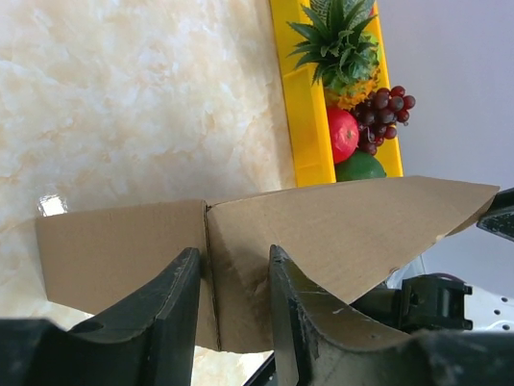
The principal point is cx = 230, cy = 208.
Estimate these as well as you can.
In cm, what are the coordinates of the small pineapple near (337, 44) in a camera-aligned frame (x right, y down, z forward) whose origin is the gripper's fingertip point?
(11.6, -19.8, 25.9)
